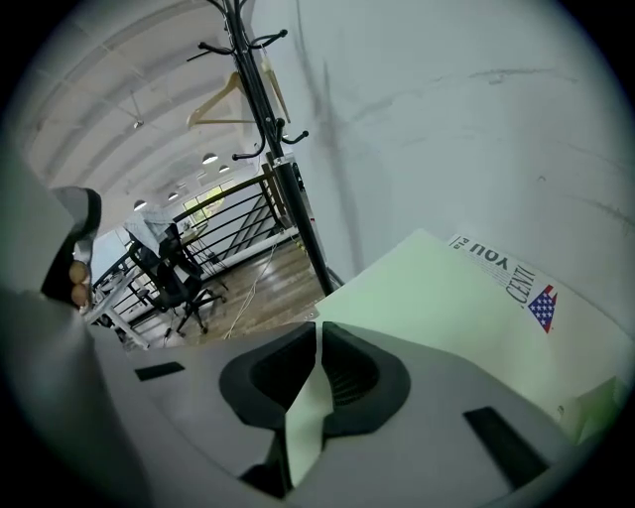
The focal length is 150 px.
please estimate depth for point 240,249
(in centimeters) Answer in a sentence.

Relative to the camera, point 240,249 sits at a depth of 289.8 cm.

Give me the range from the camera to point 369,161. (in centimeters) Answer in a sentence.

From the lens, point 369,161 is about 37.8 cm away.

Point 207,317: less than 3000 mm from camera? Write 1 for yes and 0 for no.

1

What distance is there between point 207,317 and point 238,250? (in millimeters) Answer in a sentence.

The straight-line distance between point 207,317 and point 238,250 is 1404 mm.

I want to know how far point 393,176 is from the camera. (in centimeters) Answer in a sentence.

The camera sees point 393,176 at a depth of 33.3 cm.

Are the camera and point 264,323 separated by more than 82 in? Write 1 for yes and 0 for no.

0

